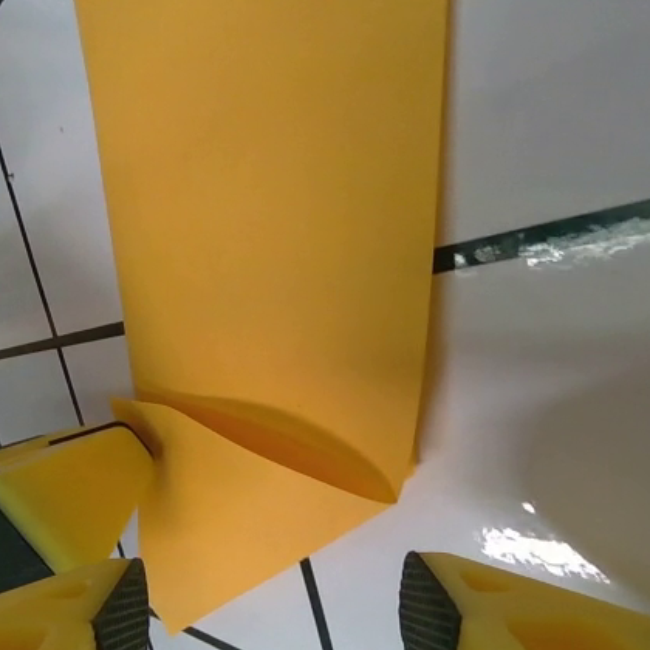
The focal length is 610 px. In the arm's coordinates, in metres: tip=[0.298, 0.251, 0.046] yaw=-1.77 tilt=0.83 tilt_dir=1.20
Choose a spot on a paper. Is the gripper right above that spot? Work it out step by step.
Paper: at (266, 110)
Going straight down, the gripper lands at: (405, 500)
Gap right in the image ~ -0.032 m
Gap up in the image ~ 0.070 m
Image right, in the arm's axes = (cos(yaw), sin(yaw)) = (cos(-1.77), sin(-1.77)) = (-0.198, -0.980)
Image up, in the arm's axes = (-sin(yaw), cos(yaw)) = (0.980, -0.198)
Move = gap right * image right + gap up * image up = -0.032 * (-0.198, -0.980) + 0.070 * (0.980, -0.198) = (0.075, 0.017) m
Goal = tip + move = (0.298, 0.251) + (0.075, 0.017) = (0.373, 0.268) m
Length of the move = sqrt(0.075**2 + 0.017**2) = 0.077 m
Lined up (within 0.02 m)? 0.077 >= 0.02, so no
